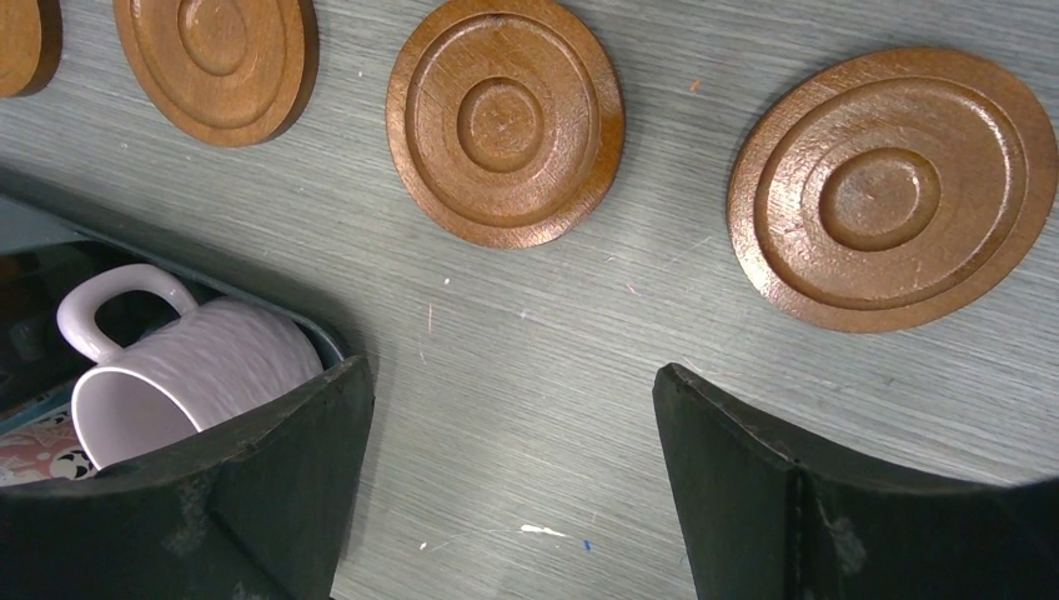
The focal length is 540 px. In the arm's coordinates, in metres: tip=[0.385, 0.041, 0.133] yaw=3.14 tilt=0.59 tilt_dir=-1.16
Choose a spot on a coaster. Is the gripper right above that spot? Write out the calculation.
Coaster: pixel (892, 193)
Where the gripper would land: (581, 264)
Gap right in the image ≈ 0.122 m
Gap up in the image ≈ 0.040 m
Image right, in the arm's axes = (cos(yaw), sin(yaw)) = (cos(3.14), sin(3.14)) = (-1.000, 0.002)
Image up, in the arm's axes = (-sin(yaw), cos(yaw)) = (-0.002, -1.000)
Move = gap right × image right + gap up × image up = 0.122 × (-1.000, 0.002) + 0.040 × (-0.002, -1.000) = (-0.122, -0.040) m
Goal = tip + move = (0.385, 0.041) + (-0.122, -0.040) = (0.263, 0.001) m
Distance to move = √((-0.122)² + (-0.040)²) = 0.128 m
Lined up (within 0.02 m)? 0.128 ≥ 0.02, so no
